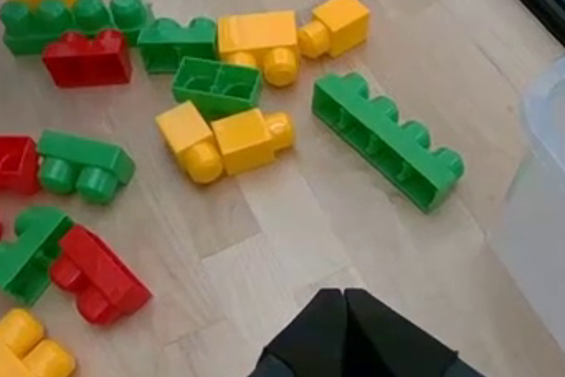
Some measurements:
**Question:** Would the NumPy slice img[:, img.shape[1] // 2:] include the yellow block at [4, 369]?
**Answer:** No

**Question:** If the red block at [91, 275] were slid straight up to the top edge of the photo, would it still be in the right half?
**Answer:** No

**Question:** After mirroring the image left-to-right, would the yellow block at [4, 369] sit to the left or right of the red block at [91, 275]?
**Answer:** Right

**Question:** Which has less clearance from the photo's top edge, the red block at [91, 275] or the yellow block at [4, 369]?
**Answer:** The red block

